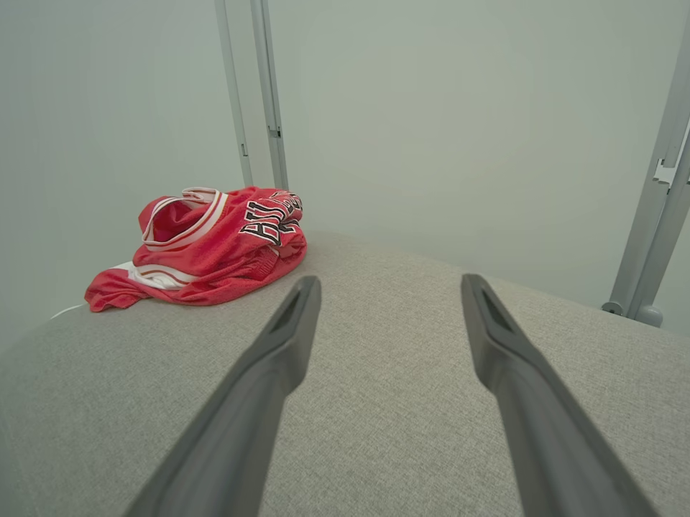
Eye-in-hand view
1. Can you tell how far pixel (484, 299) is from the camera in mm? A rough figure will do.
94
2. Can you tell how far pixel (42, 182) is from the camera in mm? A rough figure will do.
799
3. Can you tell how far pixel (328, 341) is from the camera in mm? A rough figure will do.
353
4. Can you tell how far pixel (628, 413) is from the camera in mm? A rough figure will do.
244
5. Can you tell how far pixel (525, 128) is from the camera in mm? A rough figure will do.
636
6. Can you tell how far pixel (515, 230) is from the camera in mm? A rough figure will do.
709
